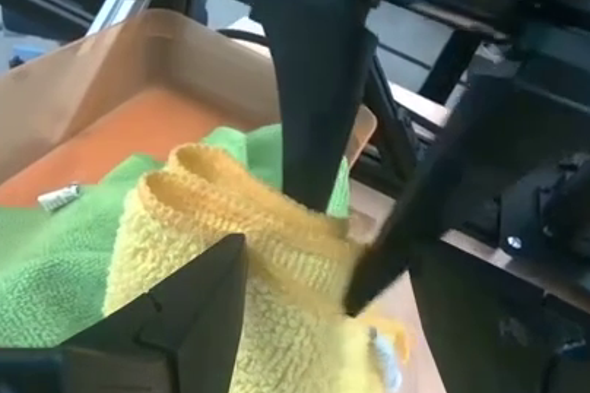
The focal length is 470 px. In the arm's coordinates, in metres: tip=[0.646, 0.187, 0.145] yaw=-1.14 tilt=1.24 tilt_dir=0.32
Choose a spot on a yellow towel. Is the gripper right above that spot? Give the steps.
Yellow towel: at (307, 377)
Where the gripper would land: (326, 255)
Gap right in the image ≈ 0.003 m
Gap up in the image ≈ -0.018 m
Image right, in the arm's axes = (cos(yaw), sin(yaw)) = (cos(-1.14), sin(-1.14)) = (0.418, -0.909)
Image up, in the arm's axes = (-sin(yaw), cos(yaw)) = (0.909, 0.418)
Move = gap right · image right + gap up · image up = 0.003 · (0.418, -0.909) + (-0.018) · (0.909, 0.418) = (-0.015, -0.010) m
New position = tip + move = (0.646, 0.187) + (-0.015, -0.010) = (0.631, 0.177) m
Distance to move = √((-0.015)² + (-0.010)²) = 0.018 m
Lined up (within 0.02 m)? 0.018 < 0.02, so yes
